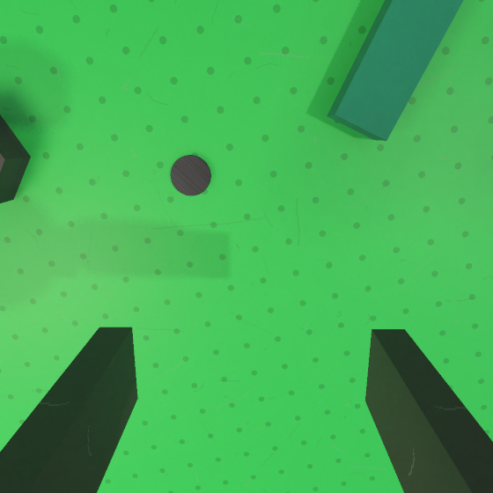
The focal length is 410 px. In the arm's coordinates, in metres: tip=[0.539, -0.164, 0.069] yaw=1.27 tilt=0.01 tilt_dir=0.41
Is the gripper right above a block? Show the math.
Block: at (392, 64)
Where the gripper would land: (251, 261)
Offset right in the picture ≈ 0.054 m
Offset up in the picture ≈ 0.085 m
Picture right, in the arm's axes = (cos(yaw), sin(yaw)) = (cos(1.27), sin(1.27)) = (0.296, 0.955)
Picture up, in the arm's axes = (-sin(yaw), cos(yaw)) = (-0.955, 0.296)
Move = offset right × picture right + offset up × picture up = 0.054 × (0.296, 0.955) + 0.085 × (-0.955, 0.296) = (-0.065, 0.077) m
New position = tip + move = (0.539, -0.164) + (-0.065, 0.077) = (0.474, -0.087) m
Length of the move = √((-0.065)² + 0.077²) = 0.101 m
Lined up (within 0.02 m)? 0.101 ≥ 0.02, so no
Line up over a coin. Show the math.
Coin: at (190, 175)
Where the gripper would land: (251, 261)
Offset right in the picture ≈ -0.027 m
Offset up in the picture ≈ 0.041 m
Picture right, in the arm's axes = (cos(yaw), sin(yaw)) = (cos(1.27), sin(1.27)) = (0.296, 0.955)
Picture up, in the arm's axes = (-sin(yaw), cos(yaw)) = (-0.955, 0.296)
Move = offset right × picture right + offset up × picture up = -0.027 × (0.296, 0.955) + 0.041 × (-0.955, 0.296) = (-0.047, -0.014) m
New position = tip + move = (0.539, -0.164) + (-0.047, -0.014) = (0.492, -0.178) m
Length of the move = √((-0.047)² + (-0.014)²) = 0.049 m
Already lined up (within 0.02 m)? 0.049 ≥ 0.02, so no
